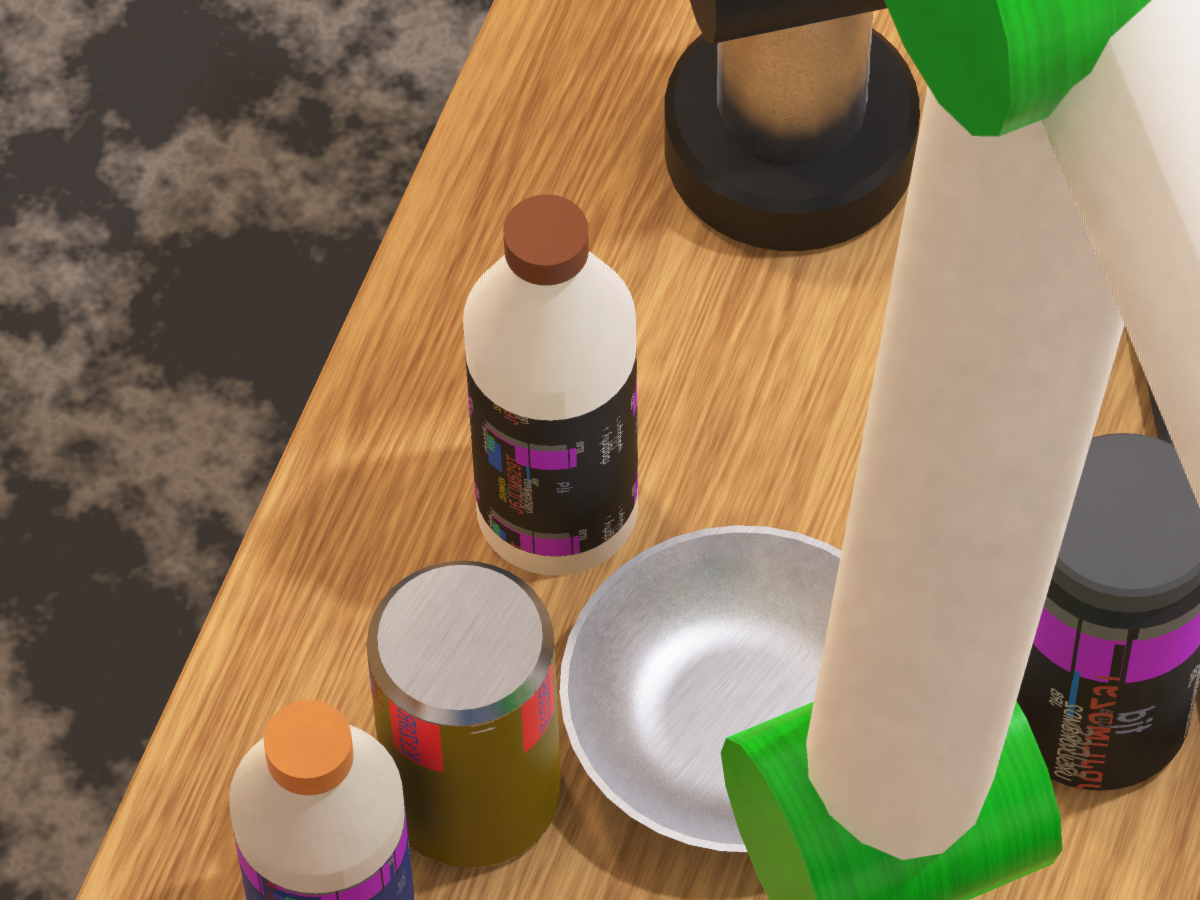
Please tell me the depth of the bottle at [320, 812] as seen from the camera. [centimeters] Roughly is fine. Say it as you would aloud.
Answer:
one hundred fifty-eight centimetres
Which is closer to where the photo was taken from, the spot at pixel [878, 724] or the can at [468, 710]?
Answer:
the spot at pixel [878, 724]
In three-dimensional space, how far apart are the jar at [1119, 621] and the spot at pixel [1193, 848] in centimeters? Roughly is fine. Say it as you would aloud.
Answer:
fourteen centimetres
What depth would a depth sensor at the camera report for the jar at [1119, 621] in centimeters? Roughly is fine. Say it as you would aloud.
Answer:
one hundred sixty-one centimetres
Can you measure the spot at pixel [298, 755] to the can at [468, 710] in centimeters? Roughly is fine. Say it as you would aloud.
Answer:
seven centimetres
What's the spatial distance between the spot at pixel [878, 724] and the bottle at [320, 812] in centimeters? Roughly is fine. Say it as you would aloud.
Answer:
twenty-seven centimetres
